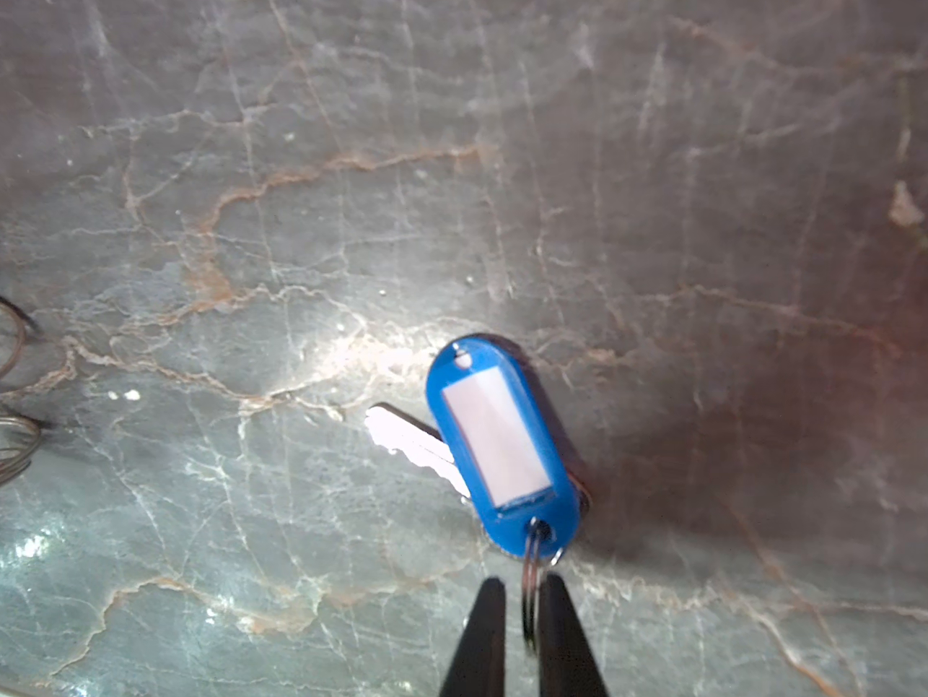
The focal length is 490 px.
Hey, how wide's the blue key tag at x=483, y=404?
Answer: 2.2 centimetres
Find the distance between the blue key tag at x=483, y=404 and the camera.
Answer: 10.4 centimetres
Figure out the length of the blue key tag at x=483, y=404.
Answer: 5.0 centimetres
